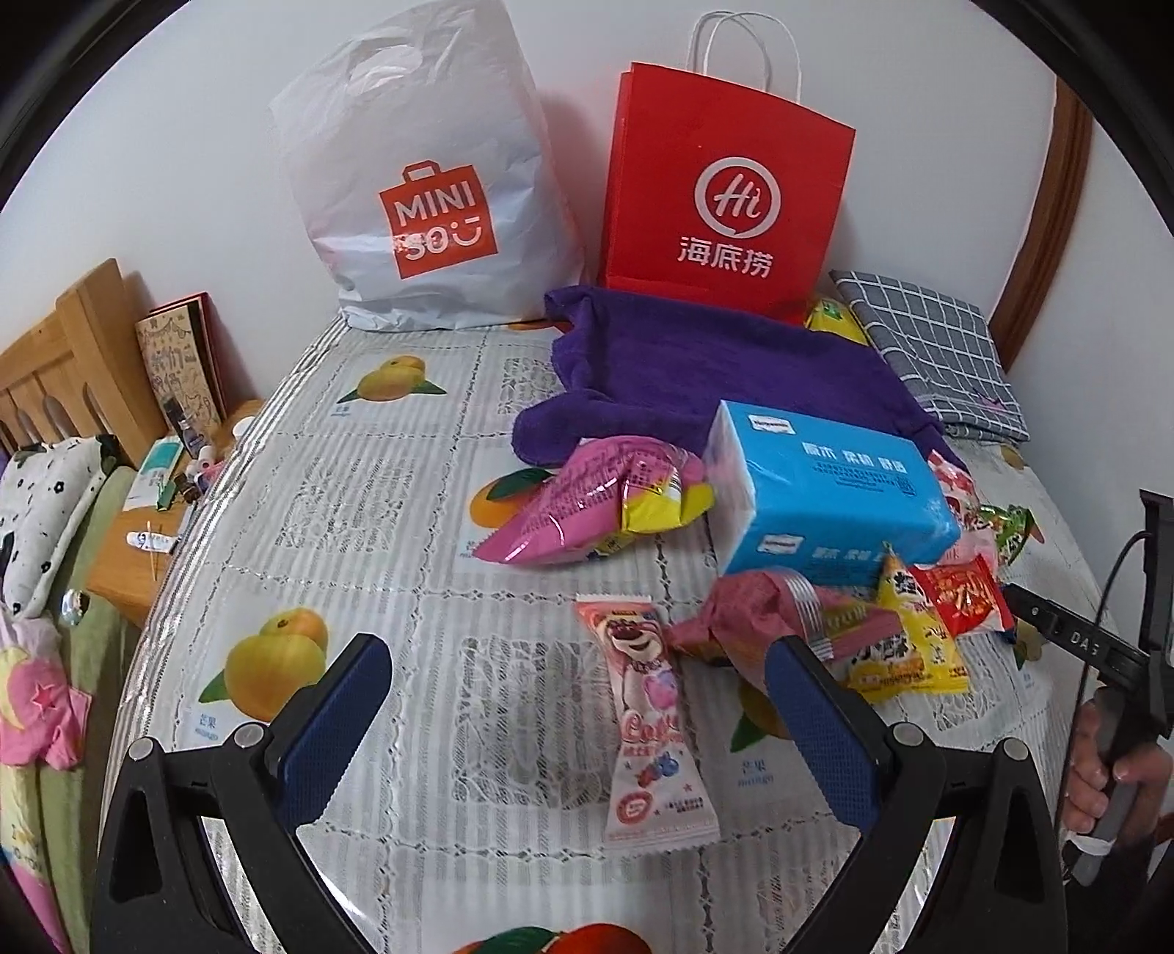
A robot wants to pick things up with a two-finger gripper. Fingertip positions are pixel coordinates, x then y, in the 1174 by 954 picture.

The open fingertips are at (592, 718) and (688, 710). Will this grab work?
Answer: Yes

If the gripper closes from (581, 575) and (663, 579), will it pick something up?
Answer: No

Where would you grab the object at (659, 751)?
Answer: [[584, 716], [694, 706]]

